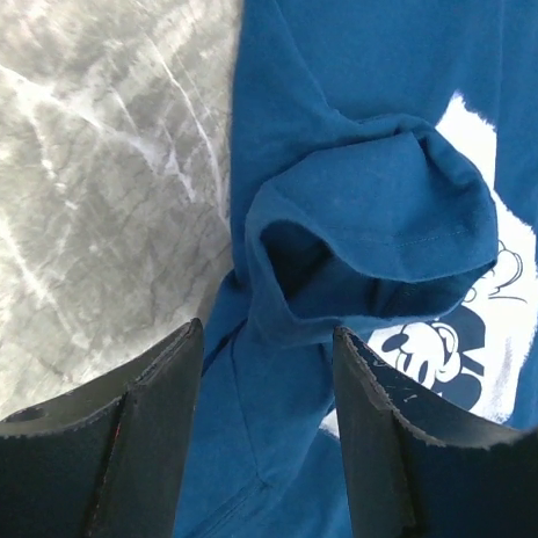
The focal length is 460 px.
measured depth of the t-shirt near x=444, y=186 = 8.4 inches.
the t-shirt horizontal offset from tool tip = Right: 3.2 inches.
